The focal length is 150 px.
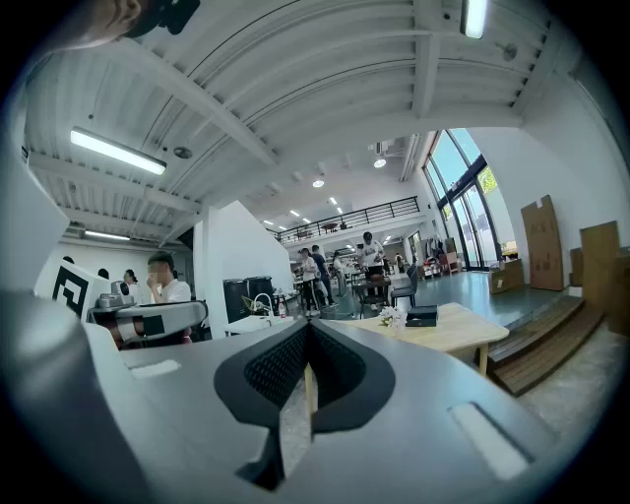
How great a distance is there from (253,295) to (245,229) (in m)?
1.799

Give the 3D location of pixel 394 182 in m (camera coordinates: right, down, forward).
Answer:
(3.851, -3.142, 6.291)

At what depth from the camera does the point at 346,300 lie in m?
4.036

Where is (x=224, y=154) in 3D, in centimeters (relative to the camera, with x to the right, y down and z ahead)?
(-109.8, -116.6, 150.3)

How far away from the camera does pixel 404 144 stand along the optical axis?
453.5 centimetres

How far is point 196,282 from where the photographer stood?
2.457m

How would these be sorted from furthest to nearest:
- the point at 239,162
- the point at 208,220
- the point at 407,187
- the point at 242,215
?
1. the point at 407,187
2. the point at 242,215
3. the point at 208,220
4. the point at 239,162

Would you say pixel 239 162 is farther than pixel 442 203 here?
No

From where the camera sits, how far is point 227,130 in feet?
3.528

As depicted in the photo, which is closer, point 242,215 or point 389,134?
point 389,134

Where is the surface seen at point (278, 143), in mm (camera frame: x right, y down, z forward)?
(-430, -1269, 1558)

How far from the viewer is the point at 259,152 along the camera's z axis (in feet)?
4.785

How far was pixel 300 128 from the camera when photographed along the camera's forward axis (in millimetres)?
1404

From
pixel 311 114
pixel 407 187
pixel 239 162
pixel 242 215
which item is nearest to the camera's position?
pixel 311 114

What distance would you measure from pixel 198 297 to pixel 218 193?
6.620ft

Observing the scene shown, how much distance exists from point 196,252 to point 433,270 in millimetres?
6815

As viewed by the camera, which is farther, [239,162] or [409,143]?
[409,143]

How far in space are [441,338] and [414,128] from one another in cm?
200.7

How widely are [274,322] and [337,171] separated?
24.679 ft

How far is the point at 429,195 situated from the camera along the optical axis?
4.793m

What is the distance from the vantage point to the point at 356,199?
6.919 meters

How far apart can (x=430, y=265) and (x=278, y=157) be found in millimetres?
5527

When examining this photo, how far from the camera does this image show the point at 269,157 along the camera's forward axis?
1.583 metres
